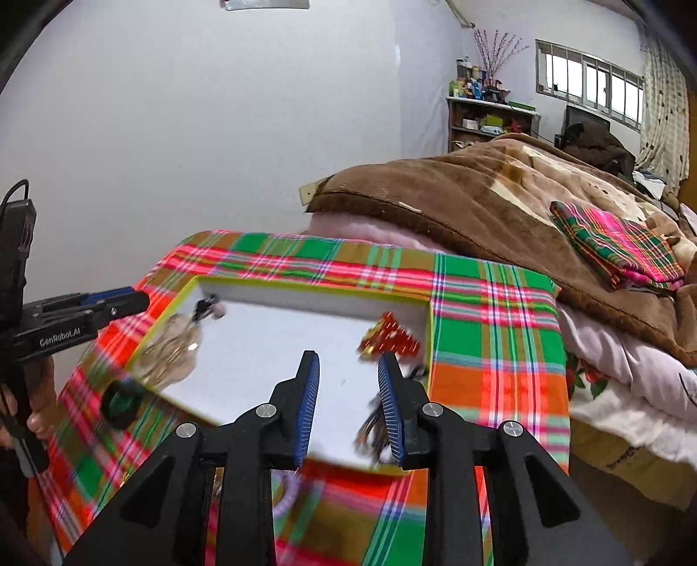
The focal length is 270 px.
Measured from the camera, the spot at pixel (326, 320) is 0.27 meters away.
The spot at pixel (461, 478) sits 0.05 meters from the camera.
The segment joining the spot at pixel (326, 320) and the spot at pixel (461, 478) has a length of 0.22 meters.
